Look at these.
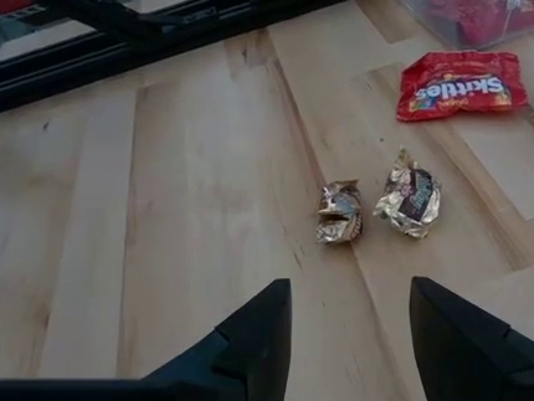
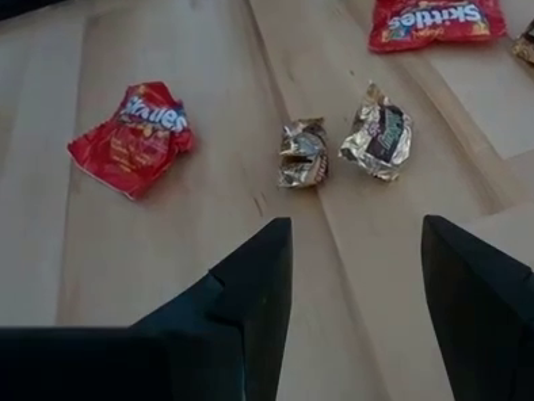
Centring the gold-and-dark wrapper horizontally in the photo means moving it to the left.
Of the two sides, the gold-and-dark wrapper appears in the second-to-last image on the right.
